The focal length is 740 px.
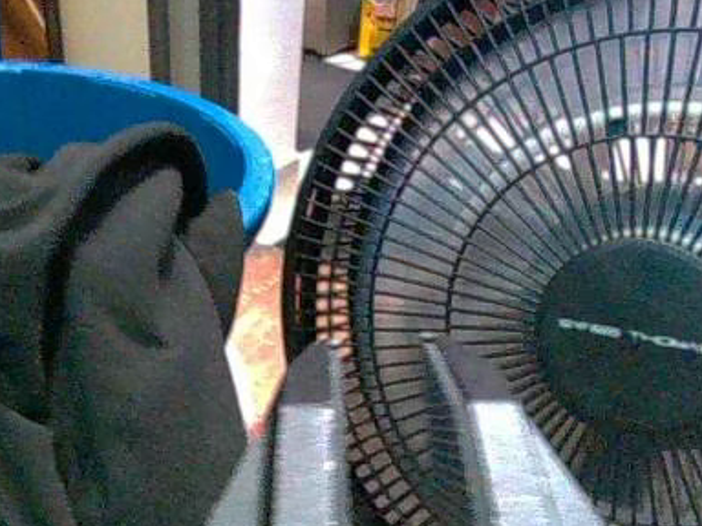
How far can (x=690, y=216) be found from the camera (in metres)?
0.302

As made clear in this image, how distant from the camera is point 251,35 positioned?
1162mm

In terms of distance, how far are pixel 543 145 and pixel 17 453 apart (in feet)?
0.767

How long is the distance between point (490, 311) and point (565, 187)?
64mm

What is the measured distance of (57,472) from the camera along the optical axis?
198 mm

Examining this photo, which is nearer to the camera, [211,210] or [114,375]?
[114,375]

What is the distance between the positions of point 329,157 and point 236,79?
34.35 inches

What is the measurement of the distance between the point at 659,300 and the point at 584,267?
32mm

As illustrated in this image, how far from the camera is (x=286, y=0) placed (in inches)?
47.93

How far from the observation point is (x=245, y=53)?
116.4 centimetres

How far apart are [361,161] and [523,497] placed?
26.3 cm

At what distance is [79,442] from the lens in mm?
204

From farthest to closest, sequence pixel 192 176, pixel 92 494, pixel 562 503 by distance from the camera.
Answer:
1. pixel 192 176
2. pixel 92 494
3. pixel 562 503

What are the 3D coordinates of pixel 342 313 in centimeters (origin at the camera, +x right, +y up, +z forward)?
(-0.5, -2.4, 35.8)

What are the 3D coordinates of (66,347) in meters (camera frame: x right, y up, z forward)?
(-0.083, -0.025, 0.210)

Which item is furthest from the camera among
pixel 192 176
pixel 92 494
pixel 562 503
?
pixel 192 176

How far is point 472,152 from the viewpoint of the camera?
0.325 m

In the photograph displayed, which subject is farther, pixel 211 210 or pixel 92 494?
pixel 211 210

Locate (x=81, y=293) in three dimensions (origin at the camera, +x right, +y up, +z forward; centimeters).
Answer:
(-8.0, -0.9, 21.4)

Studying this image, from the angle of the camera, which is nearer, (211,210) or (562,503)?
(562,503)

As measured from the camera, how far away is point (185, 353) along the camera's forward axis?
231mm

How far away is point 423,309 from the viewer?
1.141ft

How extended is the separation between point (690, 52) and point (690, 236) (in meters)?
0.071
